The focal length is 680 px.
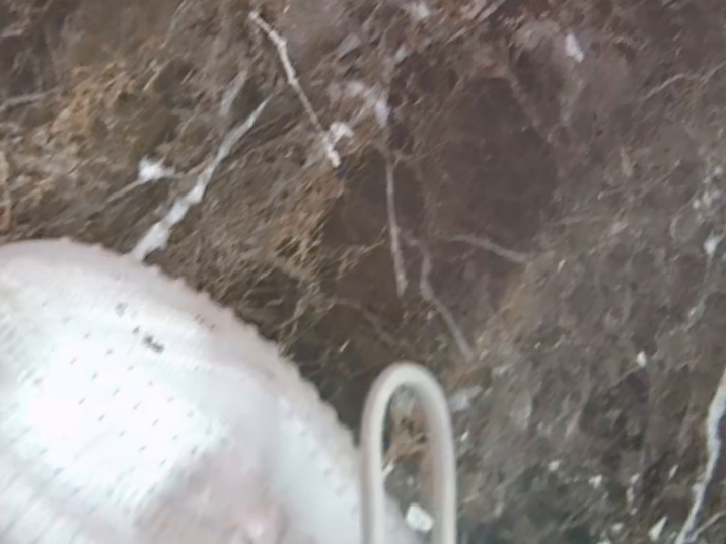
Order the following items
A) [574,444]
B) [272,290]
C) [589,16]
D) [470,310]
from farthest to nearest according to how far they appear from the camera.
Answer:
[589,16] → [574,444] → [470,310] → [272,290]

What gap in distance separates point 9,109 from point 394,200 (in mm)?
134

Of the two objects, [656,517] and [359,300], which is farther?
[656,517]

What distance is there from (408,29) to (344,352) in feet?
0.38

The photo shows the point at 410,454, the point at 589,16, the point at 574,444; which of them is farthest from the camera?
the point at 589,16

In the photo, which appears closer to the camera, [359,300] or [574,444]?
[359,300]

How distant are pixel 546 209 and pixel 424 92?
0.216 feet

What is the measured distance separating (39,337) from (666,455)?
25.7 centimetres

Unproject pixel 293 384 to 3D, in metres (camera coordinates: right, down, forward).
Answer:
(-0.021, 0.029, 0.192)

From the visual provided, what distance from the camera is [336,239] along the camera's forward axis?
0.773 feet

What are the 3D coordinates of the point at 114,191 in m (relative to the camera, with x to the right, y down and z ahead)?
(-0.073, -0.022, 0.191)

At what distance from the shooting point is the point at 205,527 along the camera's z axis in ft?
0.50

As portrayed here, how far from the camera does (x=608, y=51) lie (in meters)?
0.33

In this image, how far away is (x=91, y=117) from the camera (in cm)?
19.0

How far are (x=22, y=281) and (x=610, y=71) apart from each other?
0.27 metres

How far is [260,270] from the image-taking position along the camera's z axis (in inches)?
8.53

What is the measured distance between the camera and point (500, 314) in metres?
0.27

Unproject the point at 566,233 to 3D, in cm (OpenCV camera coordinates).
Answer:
(7.2, -1.3, 30.0)

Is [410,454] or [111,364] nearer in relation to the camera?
[111,364]

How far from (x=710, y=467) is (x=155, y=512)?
252mm

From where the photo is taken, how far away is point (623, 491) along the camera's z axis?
297 millimetres

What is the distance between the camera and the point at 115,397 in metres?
0.16

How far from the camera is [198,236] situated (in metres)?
0.20
